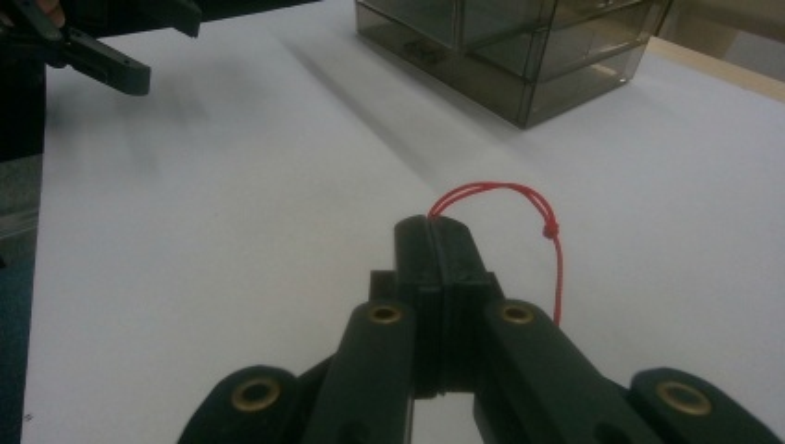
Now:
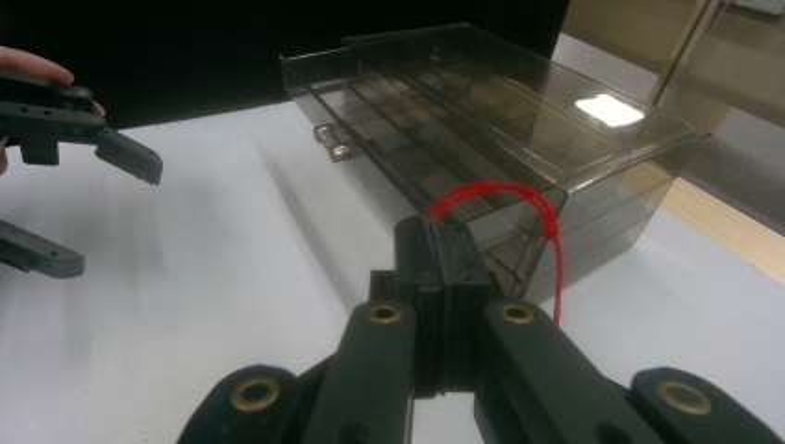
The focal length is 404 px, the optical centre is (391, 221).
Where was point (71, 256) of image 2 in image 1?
[140, 66]
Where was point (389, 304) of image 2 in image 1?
on the gripper
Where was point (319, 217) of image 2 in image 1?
[343, 80]
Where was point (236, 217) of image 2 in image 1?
[268, 84]
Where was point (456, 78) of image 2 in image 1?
out of view
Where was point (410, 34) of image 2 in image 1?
out of view
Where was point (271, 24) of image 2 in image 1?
out of view
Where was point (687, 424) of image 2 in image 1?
on the gripper
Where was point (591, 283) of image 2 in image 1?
[593, 107]
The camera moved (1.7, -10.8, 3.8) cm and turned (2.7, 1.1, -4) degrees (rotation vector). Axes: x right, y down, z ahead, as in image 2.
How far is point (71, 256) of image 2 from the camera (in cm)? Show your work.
Match in image 1: (140, 66)
Lens distortion: small
With the camera's turn undone = (140, 66) rotated by (-2.7, -1.1, 4) degrees = (144, 69)
Disparity in y = 69 - 256 = -187 px
Pixels from centre = 69 - 221 = -152 px
Depth = (focal length · move down - pixels from centre · move ahead) / disparity = (404 · (-10.8) - (-152) · 3.8) / (-187) = (-4363.2 - (-577.6)) / (-187) = -3785.6 / (-187) = 20.2 cm
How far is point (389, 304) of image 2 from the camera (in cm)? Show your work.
Match in image 1: it moves with the camera, so can't triangulate
Depth ≈ 7.5 cm
